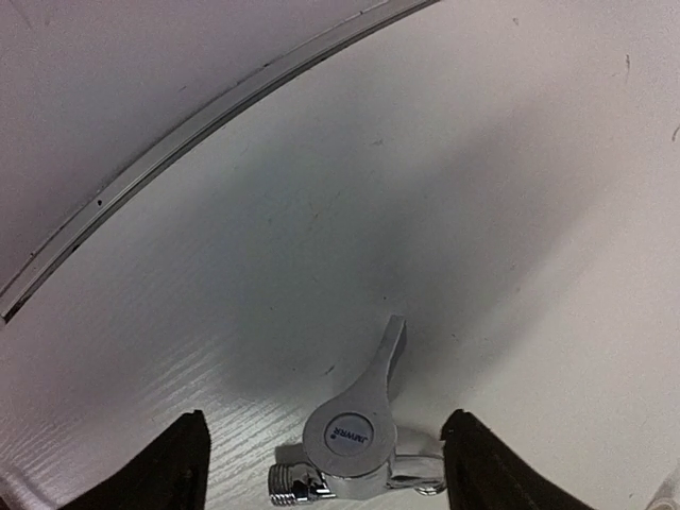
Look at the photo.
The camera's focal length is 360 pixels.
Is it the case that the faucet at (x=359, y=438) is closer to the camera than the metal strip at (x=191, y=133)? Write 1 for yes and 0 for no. 1
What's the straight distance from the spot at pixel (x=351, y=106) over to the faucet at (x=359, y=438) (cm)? 13.5 centimeters
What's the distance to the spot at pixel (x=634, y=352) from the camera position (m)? 0.158 meters
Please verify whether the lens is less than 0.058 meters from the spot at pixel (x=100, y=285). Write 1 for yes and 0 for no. 0
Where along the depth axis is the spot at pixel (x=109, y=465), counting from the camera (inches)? 5.5 inches
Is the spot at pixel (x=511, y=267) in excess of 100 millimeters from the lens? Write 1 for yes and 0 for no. 1
